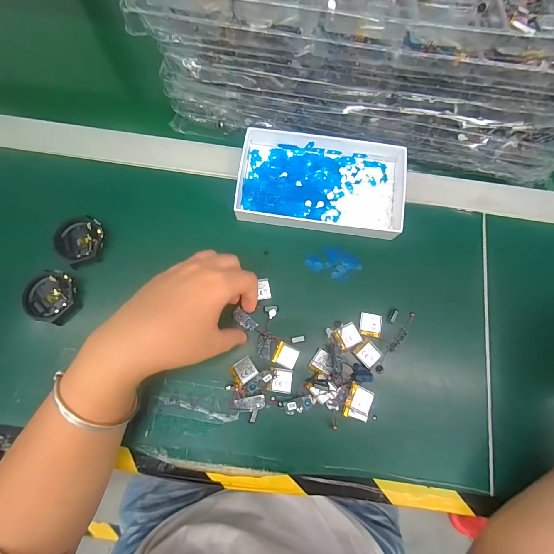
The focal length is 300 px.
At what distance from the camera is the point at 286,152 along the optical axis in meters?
0.34

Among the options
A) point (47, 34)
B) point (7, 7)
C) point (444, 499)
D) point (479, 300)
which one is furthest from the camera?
point (47, 34)

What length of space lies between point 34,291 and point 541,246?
0.57m

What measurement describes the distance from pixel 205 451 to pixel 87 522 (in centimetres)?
10.3

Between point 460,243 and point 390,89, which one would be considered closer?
point 390,89

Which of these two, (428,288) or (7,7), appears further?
(7,7)

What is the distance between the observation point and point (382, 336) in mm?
300

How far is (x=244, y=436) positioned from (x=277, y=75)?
351 millimetres

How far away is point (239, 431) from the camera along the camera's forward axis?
280 mm

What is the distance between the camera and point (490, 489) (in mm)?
275

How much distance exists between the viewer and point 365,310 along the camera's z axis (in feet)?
1.00

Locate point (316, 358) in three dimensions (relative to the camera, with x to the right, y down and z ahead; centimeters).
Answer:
(3.8, 7.9, 29.2)

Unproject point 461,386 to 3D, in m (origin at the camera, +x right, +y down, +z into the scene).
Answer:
(0.183, 0.108, 0.296)

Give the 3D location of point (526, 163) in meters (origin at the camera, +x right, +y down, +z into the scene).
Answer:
(0.275, -0.125, 0.329)

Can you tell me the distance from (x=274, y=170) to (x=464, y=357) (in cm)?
28.1

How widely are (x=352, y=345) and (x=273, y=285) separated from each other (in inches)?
3.91

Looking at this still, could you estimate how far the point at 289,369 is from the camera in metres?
0.29

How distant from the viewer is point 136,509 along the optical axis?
0.40m

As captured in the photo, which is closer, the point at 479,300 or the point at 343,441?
the point at 343,441

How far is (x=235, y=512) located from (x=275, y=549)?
85 mm

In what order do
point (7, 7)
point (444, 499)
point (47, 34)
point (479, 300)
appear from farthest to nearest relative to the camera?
point (47, 34), point (7, 7), point (479, 300), point (444, 499)

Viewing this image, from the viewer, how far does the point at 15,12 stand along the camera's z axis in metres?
0.52

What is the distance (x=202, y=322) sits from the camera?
0.22m
